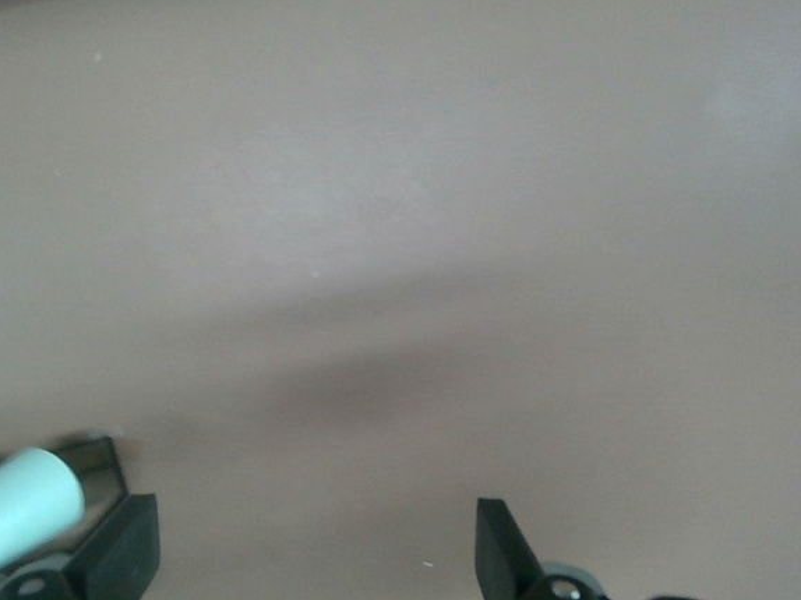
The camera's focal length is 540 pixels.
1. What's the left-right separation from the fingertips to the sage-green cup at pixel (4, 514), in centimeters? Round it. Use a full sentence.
In the left-right direction, the sage-green cup at pixel (4, 514) is displaced from the claw by 25 centimeters to the left.
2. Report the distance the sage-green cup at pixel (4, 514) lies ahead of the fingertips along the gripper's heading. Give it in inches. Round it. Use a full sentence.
Ignoring sideways offset, the sage-green cup at pixel (4, 514) is ahead of the fingertips along the tool axis by 9 inches.
